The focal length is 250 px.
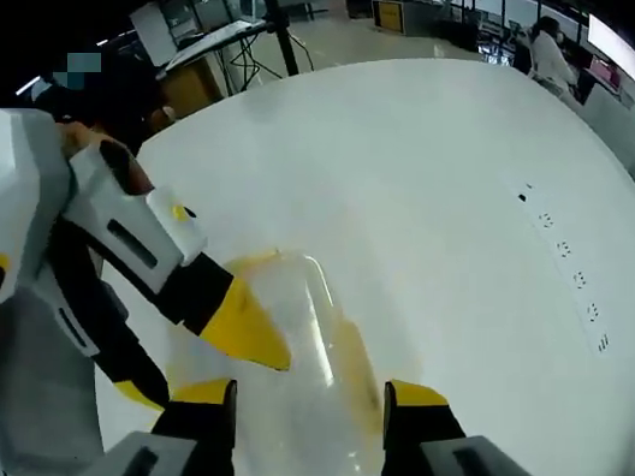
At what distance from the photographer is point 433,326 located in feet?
0.593

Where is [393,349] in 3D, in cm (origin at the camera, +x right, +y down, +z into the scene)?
(6.0, 8.5, 17.7)

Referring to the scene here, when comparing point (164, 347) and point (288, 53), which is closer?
point (164, 347)

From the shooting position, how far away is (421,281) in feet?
0.667

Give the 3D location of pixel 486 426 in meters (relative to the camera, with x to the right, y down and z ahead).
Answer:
(0.138, 0.143, 0.124)

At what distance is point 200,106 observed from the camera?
1.509 meters

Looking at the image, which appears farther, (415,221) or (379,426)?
(415,221)

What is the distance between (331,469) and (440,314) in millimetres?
153

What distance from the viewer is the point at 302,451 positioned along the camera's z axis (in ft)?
0.461

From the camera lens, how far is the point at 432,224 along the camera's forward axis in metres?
0.233

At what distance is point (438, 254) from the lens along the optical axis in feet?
0.705

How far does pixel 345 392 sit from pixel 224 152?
1.182 feet

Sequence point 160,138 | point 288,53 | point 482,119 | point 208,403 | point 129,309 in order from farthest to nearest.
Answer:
point 288,53
point 160,138
point 482,119
point 129,309
point 208,403

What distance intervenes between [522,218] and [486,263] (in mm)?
92

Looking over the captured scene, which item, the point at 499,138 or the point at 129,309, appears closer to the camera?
the point at 129,309

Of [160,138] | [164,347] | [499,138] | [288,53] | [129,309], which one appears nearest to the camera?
[164,347]

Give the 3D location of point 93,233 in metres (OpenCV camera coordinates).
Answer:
(-0.089, -0.004, 0.072)

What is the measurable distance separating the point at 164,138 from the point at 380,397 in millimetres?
603

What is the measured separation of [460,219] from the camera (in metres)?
0.232

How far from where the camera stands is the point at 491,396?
0.451ft

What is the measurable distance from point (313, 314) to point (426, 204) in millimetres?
159

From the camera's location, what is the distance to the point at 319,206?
265 mm

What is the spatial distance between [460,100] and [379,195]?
31.7 centimetres
